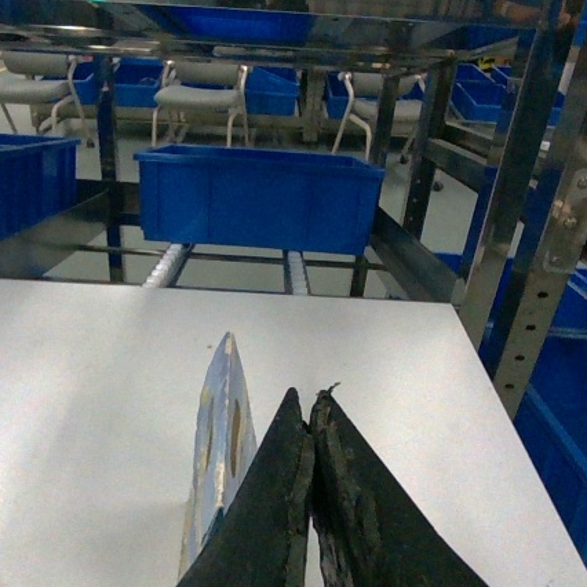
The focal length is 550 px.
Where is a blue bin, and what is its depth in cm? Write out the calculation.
Position in the image: (288, 197)
Edge pixels: (141, 191), (376, 206)
Apparent size = √((376 − 141)² + (206 − 191)²) = 235 px
Actual size ≈ 45.8 cm
Distance = focal length × actual size ÷ apparent size = 550 × 45.8 ÷ 235 = 107.2 cm
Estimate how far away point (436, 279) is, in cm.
88.6
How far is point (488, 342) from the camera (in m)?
0.75
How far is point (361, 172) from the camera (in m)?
1.04
